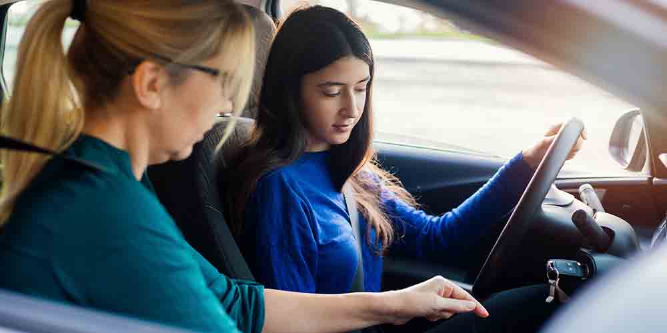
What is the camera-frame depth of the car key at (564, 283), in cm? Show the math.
Edge pixels: (546, 275), (589, 275)
True size across the view ≈ 9.2 cm
Apparent size = 589 − 546 = 43 px
Focal length ≈ 770 px
Distance = focal length × true size ÷ apparent size = 770 × 9.2 ÷ 43 = 164.7 cm
